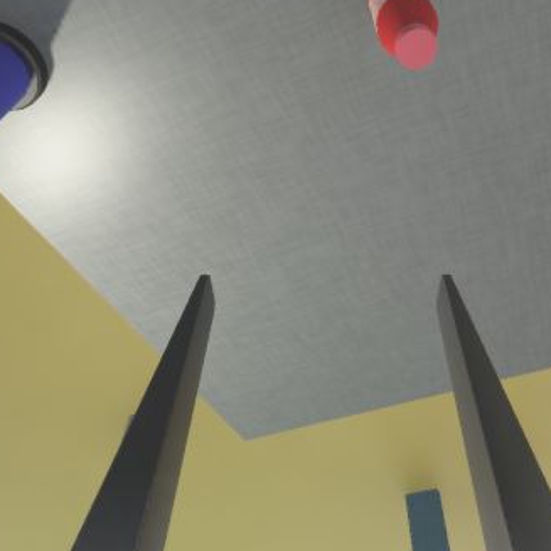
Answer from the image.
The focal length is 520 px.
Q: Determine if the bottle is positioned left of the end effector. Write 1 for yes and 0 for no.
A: 0
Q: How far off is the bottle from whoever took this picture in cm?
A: roughly 39.4 centimeters
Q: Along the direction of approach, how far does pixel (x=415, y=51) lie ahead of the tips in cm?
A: roughly 28.0 centimeters
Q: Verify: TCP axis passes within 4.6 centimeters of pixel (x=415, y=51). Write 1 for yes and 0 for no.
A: 0
